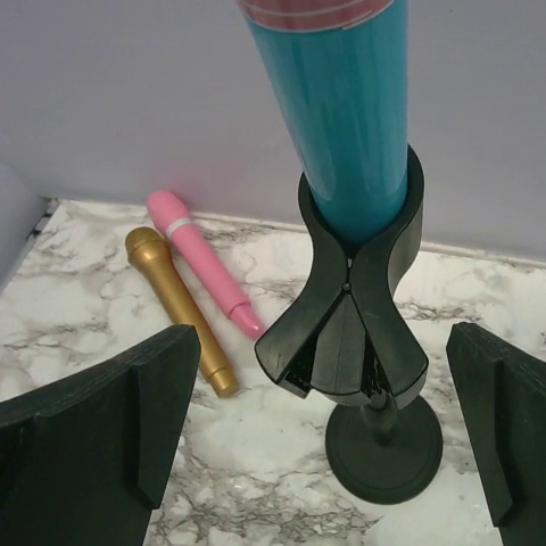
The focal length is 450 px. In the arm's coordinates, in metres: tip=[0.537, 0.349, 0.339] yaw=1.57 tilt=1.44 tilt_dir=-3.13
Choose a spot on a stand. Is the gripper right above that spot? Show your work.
Stand: at (344, 344)
Spot straight below the gripper: (322, 334)
Offset right in the picture ~ 0.008 m
Offset up in the picture ~ -0.008 m
Picture right, in the arm's axes = (cos(yaw), sin(yaw)) = (cos(1.57), sin(1.57)) = (0.001, 1.000)
Picture up, in the arm's axes = (-sin(yaw), cos(yaw)) = (-1.000, 0.001)
Move = offset right * picture right + offset up * picture up = 0.008 * (0.001, 1.000) + (-0.008) * (-1.000, 0.001) = (0.008, 0.008) m
Goal = tip + move = (0.537, 0.349) + (0.008, 0.008) = (0.545, 0.357) m
Distance to move = sqrt(0.008**2 + 0.008**2) = 0.011 m
Lined up (within 0.02 m)? 0.011 < 0.02, so yes
